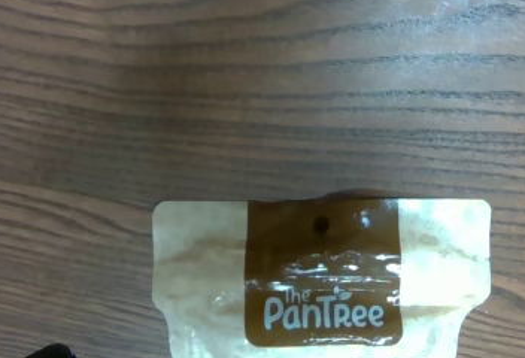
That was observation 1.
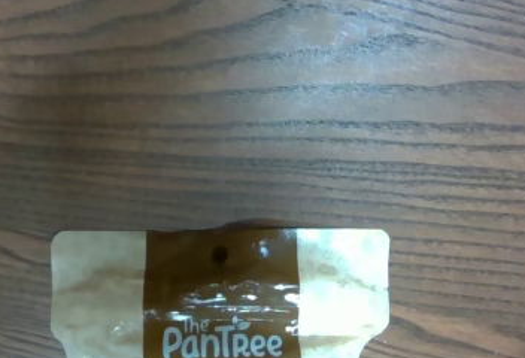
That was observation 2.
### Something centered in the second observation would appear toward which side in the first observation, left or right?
right

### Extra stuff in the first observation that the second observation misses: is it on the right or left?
left

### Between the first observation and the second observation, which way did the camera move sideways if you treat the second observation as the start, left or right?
left

